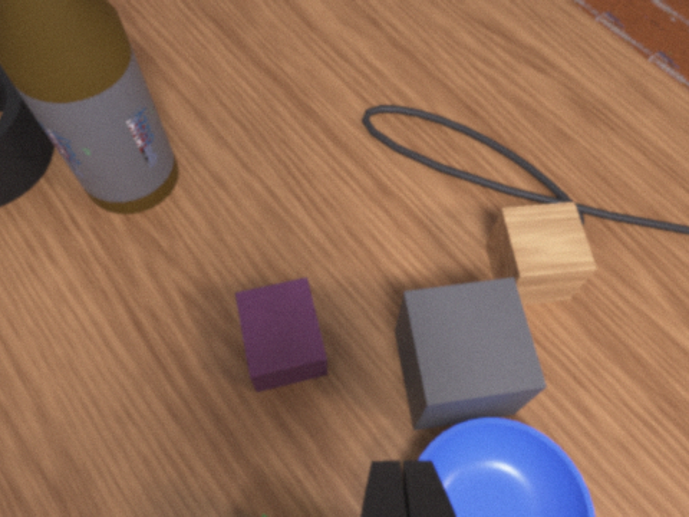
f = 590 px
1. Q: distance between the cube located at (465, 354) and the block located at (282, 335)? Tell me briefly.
Around 99 mm.
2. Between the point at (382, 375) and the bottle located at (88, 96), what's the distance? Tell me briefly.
Around 215 mm, point to point.
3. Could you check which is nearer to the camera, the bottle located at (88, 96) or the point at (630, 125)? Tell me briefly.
Should be the bottle located at (88, 96).
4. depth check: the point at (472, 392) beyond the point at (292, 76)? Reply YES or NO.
NO
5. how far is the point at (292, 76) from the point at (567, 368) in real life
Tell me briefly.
Around 285 mm.
